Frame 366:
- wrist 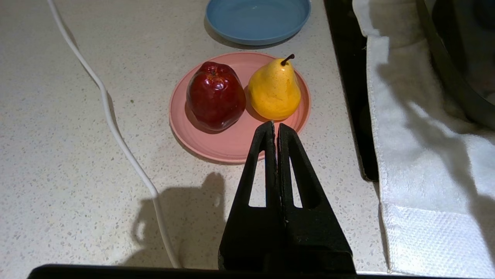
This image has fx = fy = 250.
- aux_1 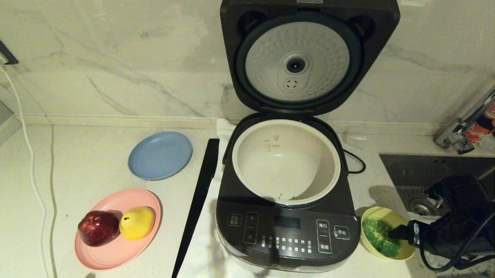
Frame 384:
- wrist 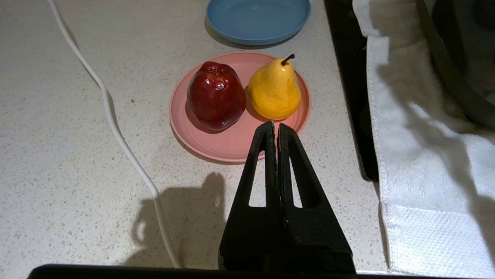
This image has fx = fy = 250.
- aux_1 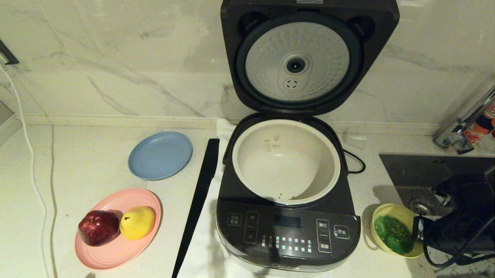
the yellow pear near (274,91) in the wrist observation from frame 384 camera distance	30 cm
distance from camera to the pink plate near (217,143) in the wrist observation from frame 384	33 cm
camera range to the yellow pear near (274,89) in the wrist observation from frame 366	30 cm
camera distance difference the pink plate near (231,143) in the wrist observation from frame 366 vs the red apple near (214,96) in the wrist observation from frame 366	5 cm
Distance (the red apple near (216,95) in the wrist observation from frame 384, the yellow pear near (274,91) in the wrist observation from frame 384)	7 cm
